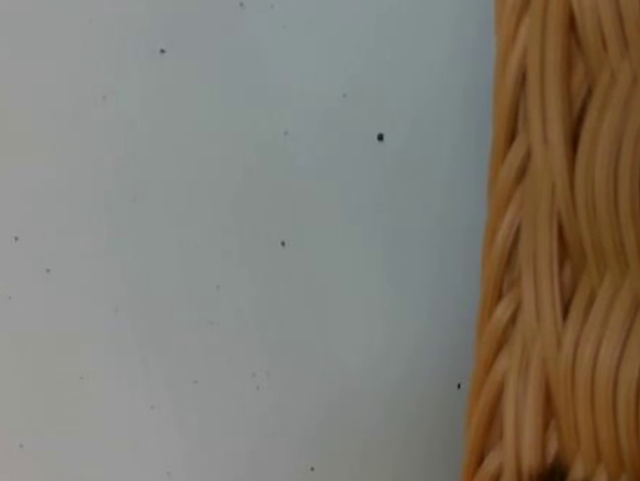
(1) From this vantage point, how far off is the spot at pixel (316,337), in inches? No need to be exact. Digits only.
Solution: 9
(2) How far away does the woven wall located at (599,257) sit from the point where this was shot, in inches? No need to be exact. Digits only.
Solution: 6
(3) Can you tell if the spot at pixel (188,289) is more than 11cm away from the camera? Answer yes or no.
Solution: yes
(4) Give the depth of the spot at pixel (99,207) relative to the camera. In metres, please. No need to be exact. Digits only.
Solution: 0.20
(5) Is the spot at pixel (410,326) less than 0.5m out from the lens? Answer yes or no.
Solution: yes
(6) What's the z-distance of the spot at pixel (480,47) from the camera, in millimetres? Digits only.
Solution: 266
